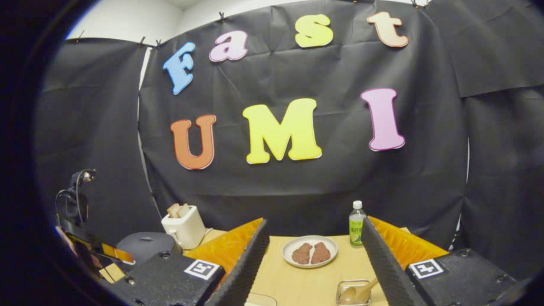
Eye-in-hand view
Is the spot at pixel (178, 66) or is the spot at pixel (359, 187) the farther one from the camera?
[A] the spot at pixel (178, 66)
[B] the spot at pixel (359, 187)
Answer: A
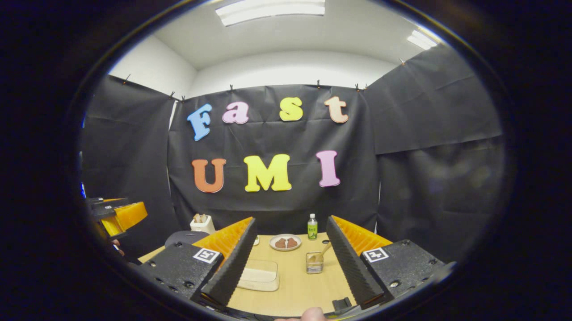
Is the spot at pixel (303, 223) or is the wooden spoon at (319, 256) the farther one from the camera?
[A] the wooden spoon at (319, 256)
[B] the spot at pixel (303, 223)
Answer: B
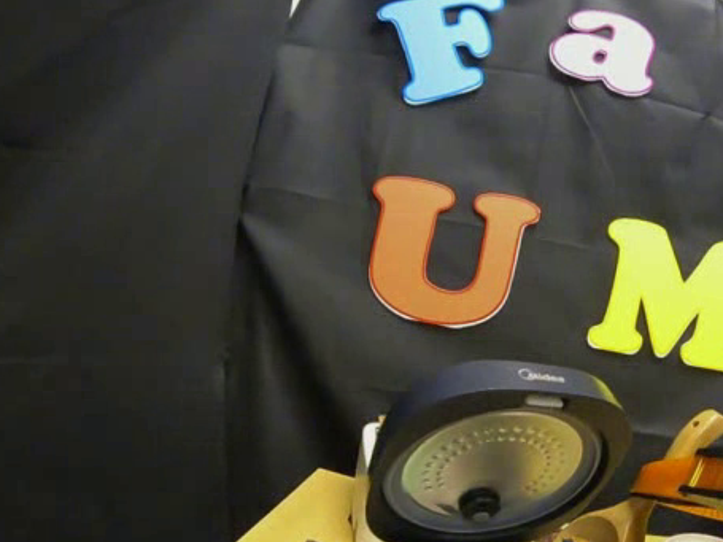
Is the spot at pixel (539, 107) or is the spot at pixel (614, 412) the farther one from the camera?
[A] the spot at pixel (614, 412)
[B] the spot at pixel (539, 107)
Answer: B
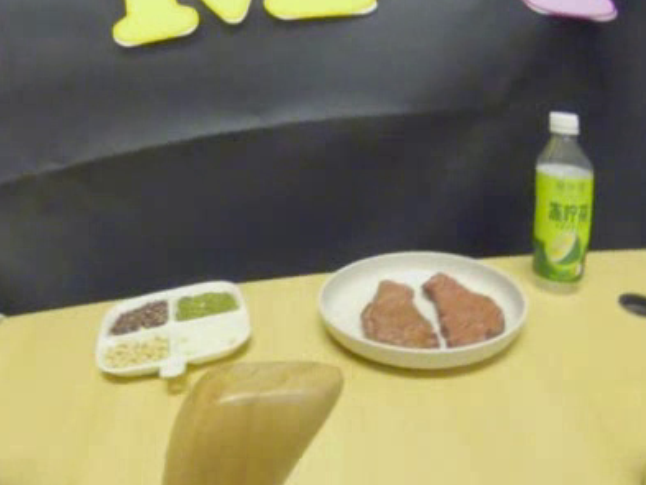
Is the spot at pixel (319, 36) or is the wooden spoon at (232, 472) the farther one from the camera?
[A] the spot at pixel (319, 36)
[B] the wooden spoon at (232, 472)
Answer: A
